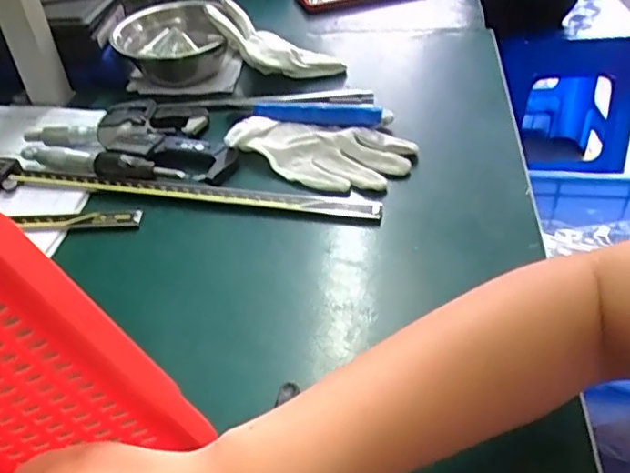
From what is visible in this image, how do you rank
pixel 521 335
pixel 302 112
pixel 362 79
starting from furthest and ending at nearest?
1. pixel 362 79
2. pixel 302 112
3. pixel 521 335

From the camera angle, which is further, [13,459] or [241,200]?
[241,200]

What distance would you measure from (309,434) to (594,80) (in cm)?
124.4

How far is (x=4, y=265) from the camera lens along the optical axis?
0.22 meters

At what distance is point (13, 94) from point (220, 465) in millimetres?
496

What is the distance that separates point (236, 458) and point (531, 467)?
0.16 meters

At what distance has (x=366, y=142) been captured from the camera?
50.7 centimetres

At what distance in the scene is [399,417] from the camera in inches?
9.58

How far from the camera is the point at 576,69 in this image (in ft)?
3.98

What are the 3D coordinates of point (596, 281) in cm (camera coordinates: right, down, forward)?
(12.5, 2.0, 27.2)

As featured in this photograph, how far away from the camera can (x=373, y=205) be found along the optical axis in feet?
1.51

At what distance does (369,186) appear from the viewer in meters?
0.48

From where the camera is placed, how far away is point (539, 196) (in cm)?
83.7

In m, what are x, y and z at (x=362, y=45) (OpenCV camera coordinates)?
(0.050, -0.202, 0.645)

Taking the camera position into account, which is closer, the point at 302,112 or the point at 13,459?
the point at 13,459

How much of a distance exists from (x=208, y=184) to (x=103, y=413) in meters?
0.24

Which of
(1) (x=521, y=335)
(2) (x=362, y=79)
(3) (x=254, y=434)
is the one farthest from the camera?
(2) (x=362, y=79)

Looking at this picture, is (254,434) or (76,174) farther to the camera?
(76,174)

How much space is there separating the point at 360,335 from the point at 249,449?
15.6 centimetres

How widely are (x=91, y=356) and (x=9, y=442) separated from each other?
2.99 inches

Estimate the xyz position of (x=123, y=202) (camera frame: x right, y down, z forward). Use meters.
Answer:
(-0.152, -0.027, 0.486)

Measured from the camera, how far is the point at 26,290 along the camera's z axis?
228mm

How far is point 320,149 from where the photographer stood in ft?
1.65
